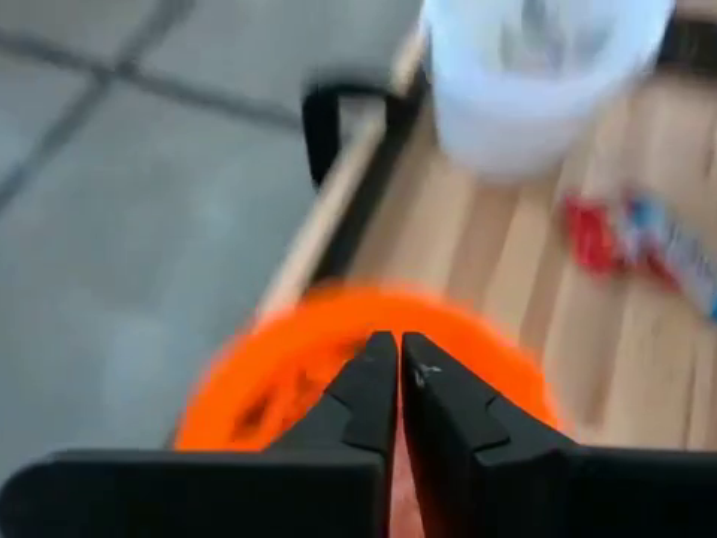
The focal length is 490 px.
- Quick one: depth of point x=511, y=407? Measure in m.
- 0.071 meters
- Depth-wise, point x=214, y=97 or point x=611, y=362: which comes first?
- point x=611, y=362
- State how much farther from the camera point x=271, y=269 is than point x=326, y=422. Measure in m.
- 1.265 meters
